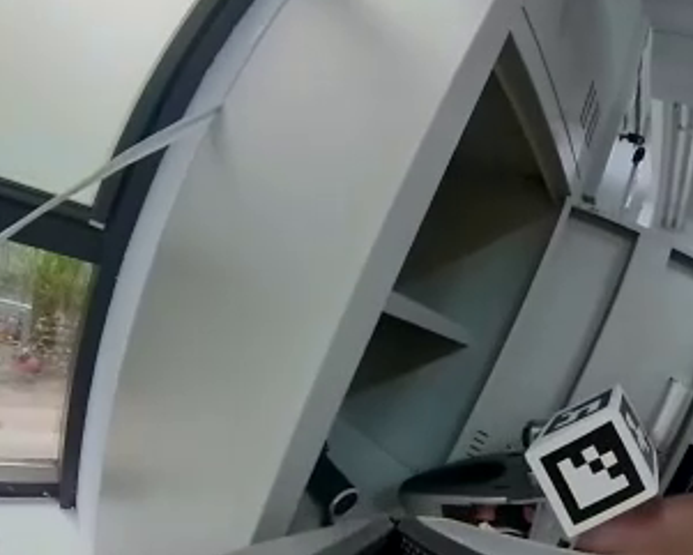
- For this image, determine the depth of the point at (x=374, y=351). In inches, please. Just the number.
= 21.1
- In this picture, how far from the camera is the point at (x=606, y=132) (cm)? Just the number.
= 42.2
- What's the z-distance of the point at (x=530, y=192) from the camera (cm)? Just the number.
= 43.9
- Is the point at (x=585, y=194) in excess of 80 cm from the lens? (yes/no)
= No
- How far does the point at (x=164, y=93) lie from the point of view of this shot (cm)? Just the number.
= 67.7
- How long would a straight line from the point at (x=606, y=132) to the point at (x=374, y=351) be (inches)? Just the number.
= 19.1
